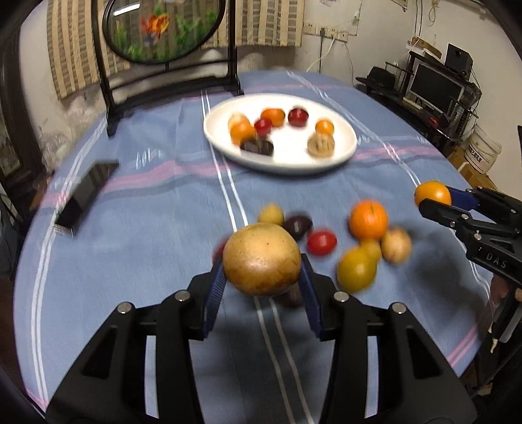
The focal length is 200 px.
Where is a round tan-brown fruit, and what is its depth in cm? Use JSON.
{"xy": [261, 256], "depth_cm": 10.0}
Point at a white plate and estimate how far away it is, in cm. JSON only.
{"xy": [287, 142], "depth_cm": 31.6}
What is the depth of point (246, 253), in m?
0.101
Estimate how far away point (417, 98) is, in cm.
103.0
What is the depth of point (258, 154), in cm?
25.7
